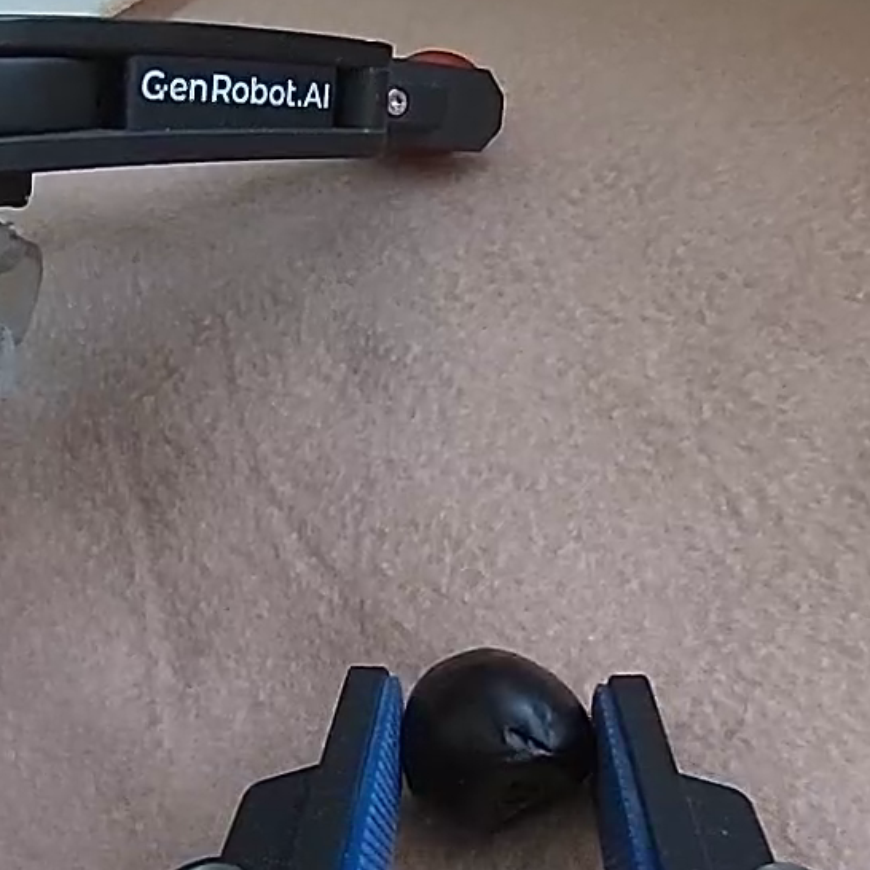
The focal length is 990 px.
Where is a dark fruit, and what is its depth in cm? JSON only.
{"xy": [496, 751], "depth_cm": 11.5}
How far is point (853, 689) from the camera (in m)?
0.126
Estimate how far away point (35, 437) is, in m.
0.186
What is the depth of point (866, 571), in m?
0.137
